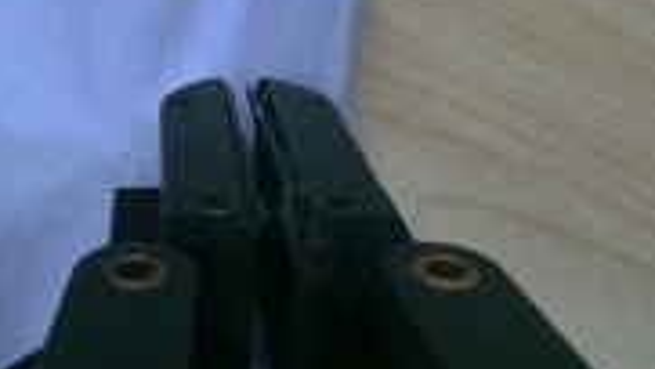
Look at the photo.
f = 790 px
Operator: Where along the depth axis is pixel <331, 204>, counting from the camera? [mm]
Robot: 79 millimeters
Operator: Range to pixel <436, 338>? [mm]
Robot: 65 millimeters
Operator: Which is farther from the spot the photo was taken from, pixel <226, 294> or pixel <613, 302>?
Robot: Pixel <613, 302>
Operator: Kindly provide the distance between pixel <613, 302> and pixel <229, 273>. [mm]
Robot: 65 millimeters
